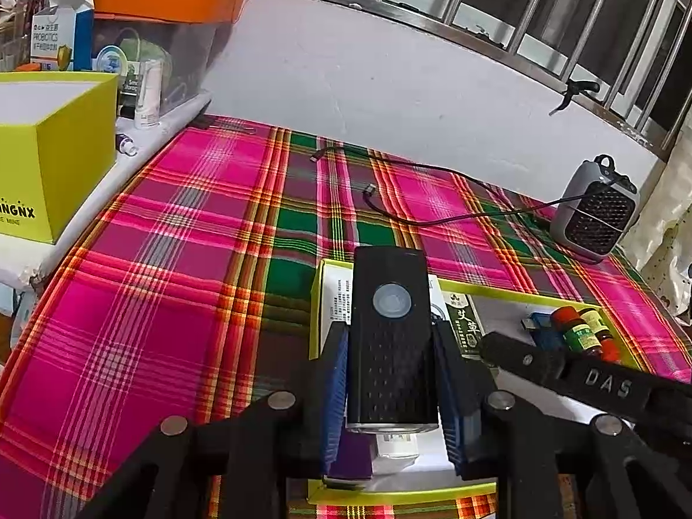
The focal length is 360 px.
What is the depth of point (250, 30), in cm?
51.2
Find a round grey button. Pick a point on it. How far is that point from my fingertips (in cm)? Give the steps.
Where the fingertips would meet: at (389, 331), depth ≈ 13.1 cm
Round grey button: at (389, 300), depth ≈ 12.0 cm
Ahead = object depth - fingertip depth = 12.0 - 13.1 = -1.1 cm
Right of the fingertips ≈ 0.0 cm
Down from the fingertips ≈ -1.4 cm
Straight-line distance = √(ahead² + right² + down²) = √((-1.1)² + 0.0² + (-1.4)²) = 1.8 cm
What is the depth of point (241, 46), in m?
0.525
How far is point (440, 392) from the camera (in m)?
0.096
